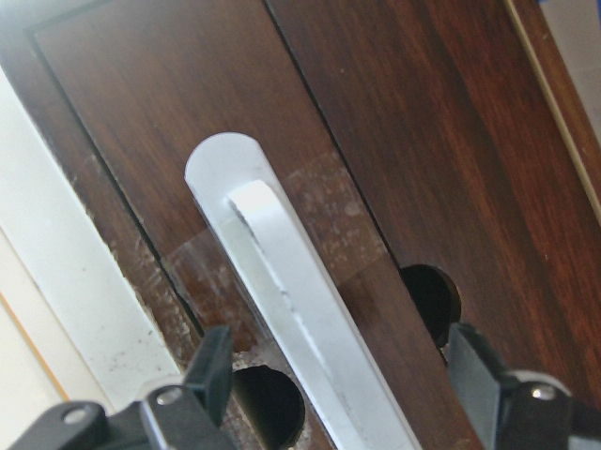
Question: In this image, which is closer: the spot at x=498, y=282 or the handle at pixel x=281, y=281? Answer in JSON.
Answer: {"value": "handle at pixel x=281, y=281"}

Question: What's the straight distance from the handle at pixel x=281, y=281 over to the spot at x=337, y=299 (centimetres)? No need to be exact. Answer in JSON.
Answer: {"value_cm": 2}

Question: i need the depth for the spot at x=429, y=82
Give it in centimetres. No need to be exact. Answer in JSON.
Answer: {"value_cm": 18}

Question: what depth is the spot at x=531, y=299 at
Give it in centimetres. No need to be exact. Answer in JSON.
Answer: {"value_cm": 20}

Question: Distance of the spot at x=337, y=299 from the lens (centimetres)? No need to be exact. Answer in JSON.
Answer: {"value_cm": 14}

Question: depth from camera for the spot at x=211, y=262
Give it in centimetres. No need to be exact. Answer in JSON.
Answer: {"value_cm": 16}

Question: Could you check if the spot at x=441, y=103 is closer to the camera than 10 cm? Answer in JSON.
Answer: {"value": false}

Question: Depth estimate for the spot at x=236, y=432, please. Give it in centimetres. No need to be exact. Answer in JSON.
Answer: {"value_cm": 17}

